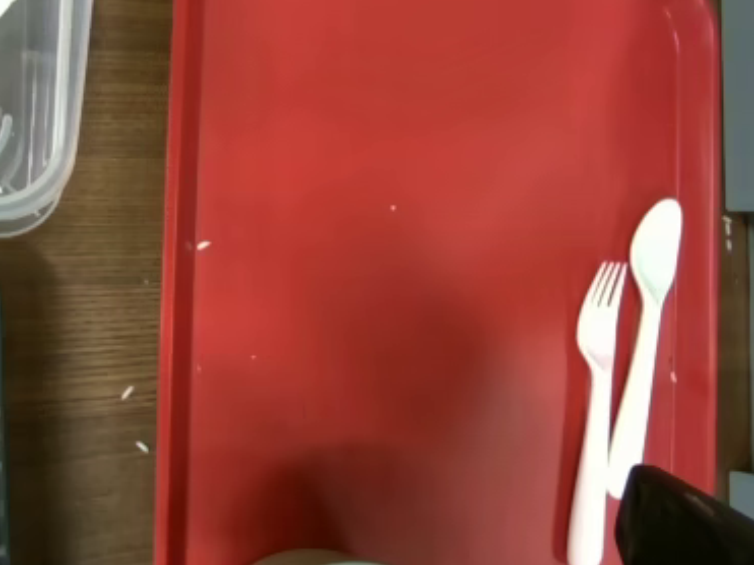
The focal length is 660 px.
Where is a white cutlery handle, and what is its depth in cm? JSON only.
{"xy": [635, 405], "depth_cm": 34.0}
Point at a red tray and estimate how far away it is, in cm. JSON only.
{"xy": [446, 51], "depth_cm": 31.5}
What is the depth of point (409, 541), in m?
0.304
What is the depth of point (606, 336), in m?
0.336
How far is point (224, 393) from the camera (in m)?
0.274
